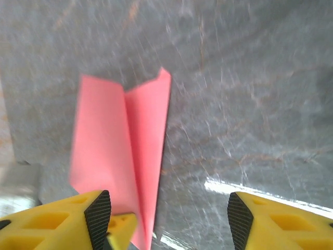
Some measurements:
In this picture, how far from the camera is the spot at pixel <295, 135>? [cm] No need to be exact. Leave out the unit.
13

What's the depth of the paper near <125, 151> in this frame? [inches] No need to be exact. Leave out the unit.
8

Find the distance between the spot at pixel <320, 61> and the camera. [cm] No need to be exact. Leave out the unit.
12

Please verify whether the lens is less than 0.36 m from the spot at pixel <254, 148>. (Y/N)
Y

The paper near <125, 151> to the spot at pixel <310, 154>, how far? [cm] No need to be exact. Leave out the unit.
15

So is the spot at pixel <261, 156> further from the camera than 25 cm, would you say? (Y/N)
N

